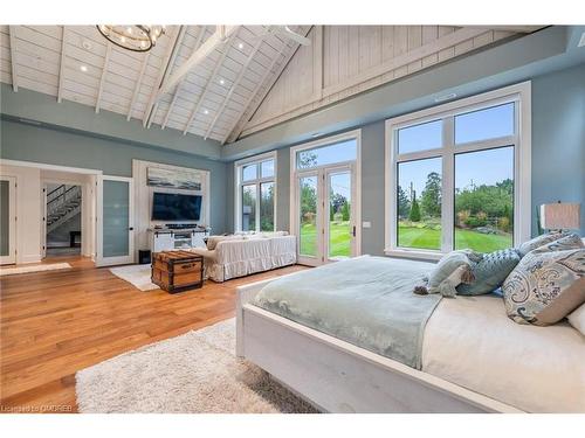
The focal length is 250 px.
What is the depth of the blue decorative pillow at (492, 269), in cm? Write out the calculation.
Edge pixels: (458, 294), (518, 252)
Physical span ≈ 44.2 cm
Span in pixels = √((518 - 458)² + (294 - 252)²) = 73 px
Distance = focal length · physical span / span in pixels = 250 · 44.2 / 73 = 151.4 cm
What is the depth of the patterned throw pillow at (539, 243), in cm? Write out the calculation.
Edge pixels: (518, 254), (563, 230)
Physical span ≈ 32.0 cm
Span in pixels = √((563 - 518)² + (254 - 230)²) = 51 px
Distance = focal length · physical span / span in pixels = 250 · 32.0 / 51 = 156.9 cm
